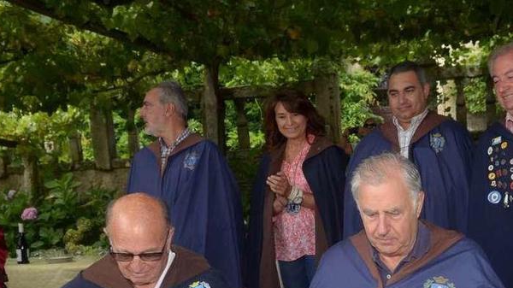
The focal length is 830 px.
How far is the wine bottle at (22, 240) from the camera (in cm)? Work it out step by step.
Edges: (19, 222), (23, 264)
Physical size ≈ 30.1 cm
Size in the image = √((23 − 19)² + (264 − 222)²) = 42 px
Depth = focal length × physical size ÷ size in the image = 830 × 30.1 ÷ 42 = 594.8 cm
